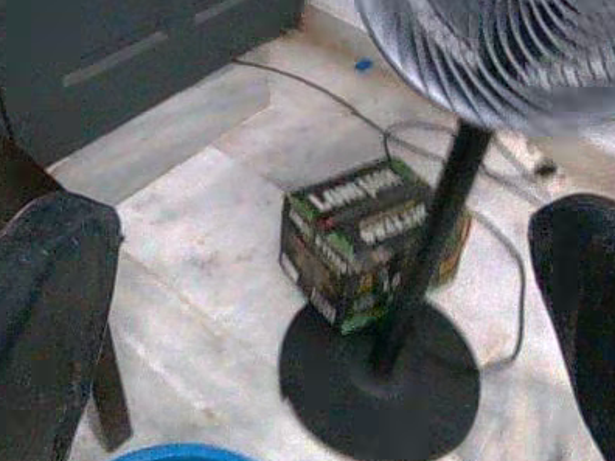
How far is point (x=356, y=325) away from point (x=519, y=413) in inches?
Approx. 10 inches
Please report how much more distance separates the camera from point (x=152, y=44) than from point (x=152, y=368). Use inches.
Approx. 10 inches
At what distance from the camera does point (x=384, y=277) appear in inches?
Approx. 36 inches
